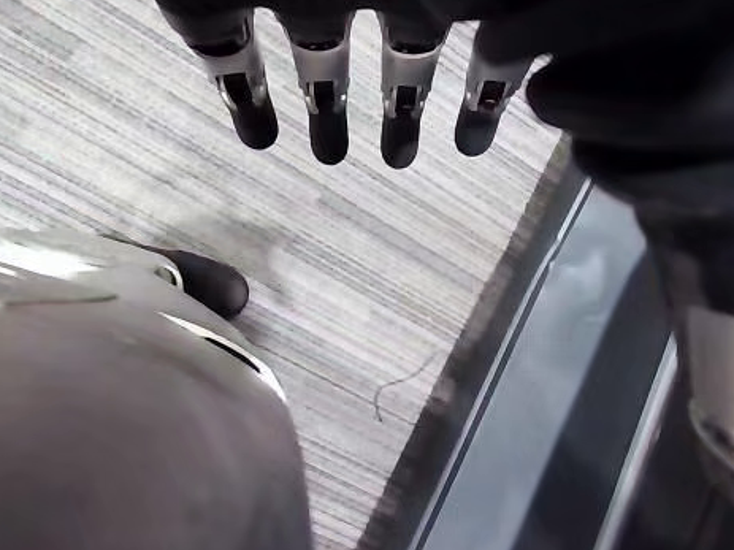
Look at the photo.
Checking: how far is the spot at pixel (x=474, y=227) from the striped floor located at (x=51, y=114)? Use inches. Answer in a sentence. Taking depth into account, the spot at pixel (x=474, y=227) and the striped floor located at (x=51, y=114) are 20.6 in apart.
Estimate the camera's range to the striped floor located at (x=51, y=114). Use inches. Answer in a sentence. The distance between the lens and the striped floor located at (x=51, y=114) is 21.6 in.
What is the depth value of the spot at pixel (x=76, y=202)? Use inches. Answer in a sentence. The spot at pixel (x=76, y=202) has a depth from the camera of 21.7 in.
If I drew a straight line from the spot at pixel (x=554, y=29) to the spot at pixel (x=436, y=419), how long would it be? Use inches. Answer in a sentence. The distance of the spot at pixel (x=554, y=29) from the spot at pixel (x=436, y=419) is about 24.0 in.
